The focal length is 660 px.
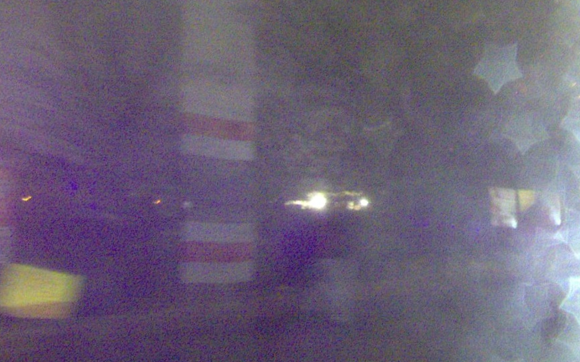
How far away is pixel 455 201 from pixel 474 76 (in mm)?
2358

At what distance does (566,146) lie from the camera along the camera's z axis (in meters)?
17.5

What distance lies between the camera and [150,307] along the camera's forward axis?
29.6 ft

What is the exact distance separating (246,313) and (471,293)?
4077 mm

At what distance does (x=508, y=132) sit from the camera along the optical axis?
13.8 m

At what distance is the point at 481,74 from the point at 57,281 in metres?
8.98

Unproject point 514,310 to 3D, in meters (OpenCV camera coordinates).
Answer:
(3.11, 1.72, 8.80)

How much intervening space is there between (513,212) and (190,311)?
351 inches

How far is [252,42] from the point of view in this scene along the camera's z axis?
3504mm

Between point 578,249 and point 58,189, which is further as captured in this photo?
point 578,249

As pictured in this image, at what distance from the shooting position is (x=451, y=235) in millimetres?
12575

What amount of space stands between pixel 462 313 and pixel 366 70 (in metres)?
4.11

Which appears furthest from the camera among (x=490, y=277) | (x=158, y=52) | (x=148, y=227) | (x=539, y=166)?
(x=539, y=166)

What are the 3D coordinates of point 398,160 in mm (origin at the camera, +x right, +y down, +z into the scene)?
(2104, -385, 12524)

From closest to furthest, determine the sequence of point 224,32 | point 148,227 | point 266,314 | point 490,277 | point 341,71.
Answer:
point 224,32
point 266,314
point 148,227
point 490,277
point 341,71

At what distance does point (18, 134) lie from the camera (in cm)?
930

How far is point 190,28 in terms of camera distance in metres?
3.42

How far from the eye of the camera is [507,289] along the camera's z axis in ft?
36.0

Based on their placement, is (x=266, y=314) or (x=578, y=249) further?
(x=578, y=249)

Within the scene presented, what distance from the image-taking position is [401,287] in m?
10.6

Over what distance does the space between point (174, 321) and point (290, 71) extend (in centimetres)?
829

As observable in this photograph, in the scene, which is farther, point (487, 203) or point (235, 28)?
point (487, 203)

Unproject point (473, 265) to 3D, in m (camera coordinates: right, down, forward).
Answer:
(3.73, 1.65, 13.01)
